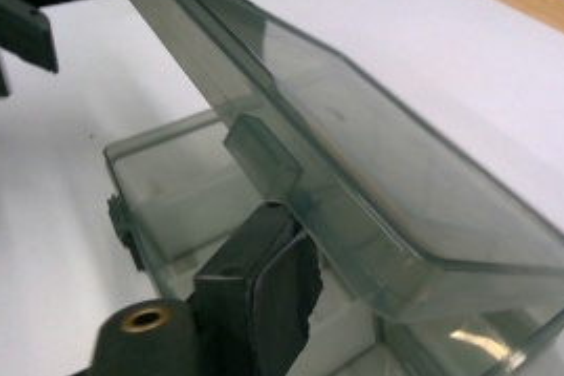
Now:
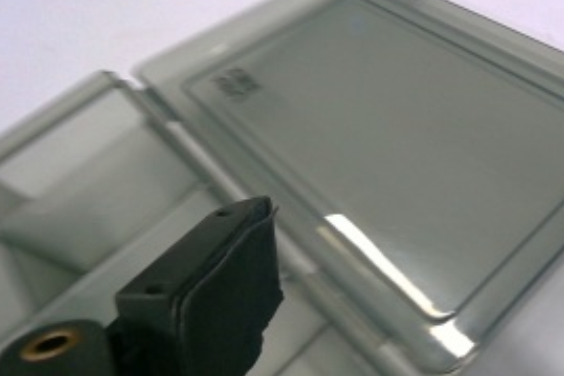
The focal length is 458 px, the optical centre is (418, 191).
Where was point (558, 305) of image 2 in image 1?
out of view
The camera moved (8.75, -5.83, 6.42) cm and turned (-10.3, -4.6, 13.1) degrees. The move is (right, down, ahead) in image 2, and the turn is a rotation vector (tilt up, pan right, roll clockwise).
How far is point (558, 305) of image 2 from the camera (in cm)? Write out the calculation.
Same point in image 1: out of view, so can't triangulate
Estimated depth ≈ 15.3 cm
